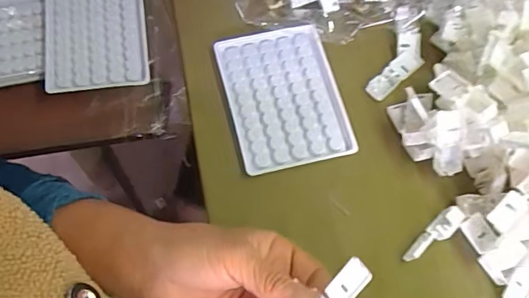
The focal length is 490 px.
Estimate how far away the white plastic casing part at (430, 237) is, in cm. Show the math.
Opposite edges: (459, 207), (406, 263)
Physical span ≈ 5.8 cm
Span in pixels = √((459 − 406)² + (263 − 207)²) = 77 px
Distance from the camera = focal length × physical span ÷ span in pixels = 490 × 5.8 ÷ 77 = 36.9 cm
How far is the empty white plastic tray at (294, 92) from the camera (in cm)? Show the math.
Opposite edges: (267, 31), (303, 166)
Physical span ≈ 11.9 cm
Span in pixels = √((303 − 267)² + (166 − 31)²) = 140 px
Distance from the camera = focal length × physical span ÷ span in pixels = 490 × 11.9 ÷ 140 = 41.6 cm
